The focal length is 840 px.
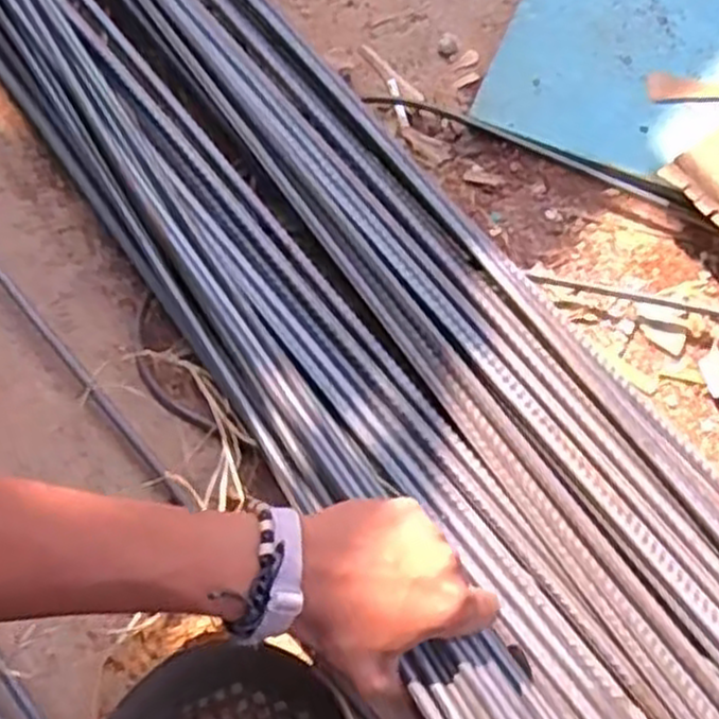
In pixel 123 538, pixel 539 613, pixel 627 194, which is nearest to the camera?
pixel 123 538

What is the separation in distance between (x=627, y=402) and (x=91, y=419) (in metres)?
0.360

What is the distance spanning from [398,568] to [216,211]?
30.6 centimetres

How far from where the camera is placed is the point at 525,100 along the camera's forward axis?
2.181 feet

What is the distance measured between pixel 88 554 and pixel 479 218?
0.392 meters

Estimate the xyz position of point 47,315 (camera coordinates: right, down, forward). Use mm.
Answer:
(-220, -33, 615)

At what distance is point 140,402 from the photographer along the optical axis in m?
0.590

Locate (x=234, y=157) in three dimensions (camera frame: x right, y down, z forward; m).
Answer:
(-0.096, -0.159, 0.660)

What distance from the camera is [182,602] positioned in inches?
16.18

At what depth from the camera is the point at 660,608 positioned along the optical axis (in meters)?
0.504

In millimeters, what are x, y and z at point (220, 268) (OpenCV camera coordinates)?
(-91, -61, 566)

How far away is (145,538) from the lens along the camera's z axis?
402 mm

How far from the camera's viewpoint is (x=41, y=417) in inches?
22.74

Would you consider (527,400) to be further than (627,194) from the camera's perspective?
No

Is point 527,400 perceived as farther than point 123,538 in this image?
Yes

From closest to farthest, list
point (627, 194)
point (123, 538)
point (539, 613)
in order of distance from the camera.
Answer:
point (123, 538) < point (539, 613) < point (627, 194)

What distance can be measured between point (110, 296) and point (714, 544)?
17.78 inches

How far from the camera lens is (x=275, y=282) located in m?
0.599

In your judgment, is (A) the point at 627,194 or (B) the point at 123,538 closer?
(B) the point at 123,538

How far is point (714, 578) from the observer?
1.669 ft

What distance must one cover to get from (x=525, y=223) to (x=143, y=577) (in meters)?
0.393

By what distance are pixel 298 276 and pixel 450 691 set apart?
0.305 meters

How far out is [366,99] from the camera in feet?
2.218
